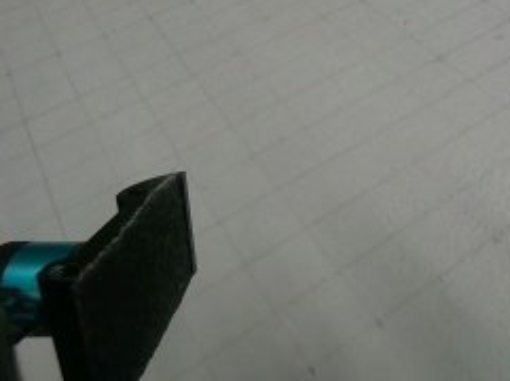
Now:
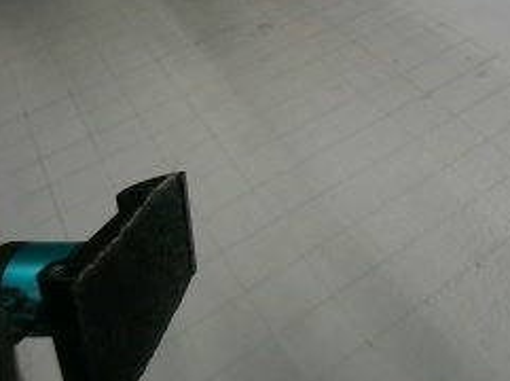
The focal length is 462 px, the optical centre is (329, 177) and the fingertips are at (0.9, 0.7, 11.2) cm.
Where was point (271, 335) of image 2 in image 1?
[273, 311]
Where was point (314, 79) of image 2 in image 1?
[319, 39]
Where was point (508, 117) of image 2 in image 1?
out of view
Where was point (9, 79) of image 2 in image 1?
out of view
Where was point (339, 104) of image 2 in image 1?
[346, 67]
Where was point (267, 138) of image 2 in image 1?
[269, 102]
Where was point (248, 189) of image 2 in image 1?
[248, 155]
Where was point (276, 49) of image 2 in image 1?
[278, 7]
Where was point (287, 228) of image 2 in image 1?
[290, 197]
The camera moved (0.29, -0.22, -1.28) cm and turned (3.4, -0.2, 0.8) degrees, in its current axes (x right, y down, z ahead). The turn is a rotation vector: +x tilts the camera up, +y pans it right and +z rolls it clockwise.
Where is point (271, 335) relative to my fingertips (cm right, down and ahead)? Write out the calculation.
Match in image 1: (273, 311)
Lens distortion: small
Without the rotation = (273, 311) rotated by (-3.4, 0.2, -0.8) degrees = (276, 342)
Parallax in y = 342 − 335 = 7 px, too small to triangulate
Depth ≈ 15.0 cm
Right of the camera = (x − centre x) × depth / focal length = (271 − 329) × 15.0 / 462 = -1.9 cm
Down from the camera = (y − centre y) × depth / focal length = (335 − 177) × 15.0 / 462 = 5.1 cm
Offset = (right, down, depth) − fingertips = (-1.9, 5.1, 15.0) − (0.9, 0.7, 11.2) = (-2.8, 4.4, 3.8) cm
If I closed now, would that point be between the fingertips? no
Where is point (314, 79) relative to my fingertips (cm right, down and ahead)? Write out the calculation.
Match in image 1: (319, 39)
Lens distortion: small
Without the rotation = (319, 39) rotated by (-3.4, 0.2, -0.8) degrees = (319, 69)
Parallax in y = 69 − 79 = -10 px
Pixels from centre = 69 − 177 = -108 px
Depth = (focal length × move down − pixels from centre × move ahead) / parallax = (462 × (-0.22) − (-108) × (-1.28)) / (-10) = (-101.64 − 138.24) / (-10) = -239.88 / (-10) = 24.0 cm
Right of the camera = (x − centre x) × depth / focal length = (314 − 329) × 24.0 / 462 = -0.8 cm
Down from the camera = (y − centre y) × depth / focal length = (79 − 177) × 24.0 / 462 = -5.1 cm
Offset = (right, down, depth) − fingertips = (-0.8, -5.1, 24.0) − (0.9, 0.7, 11.2) = (-1.7, -5.8, 12.8) cm
If I closed now, would that point be between the fingertips? no
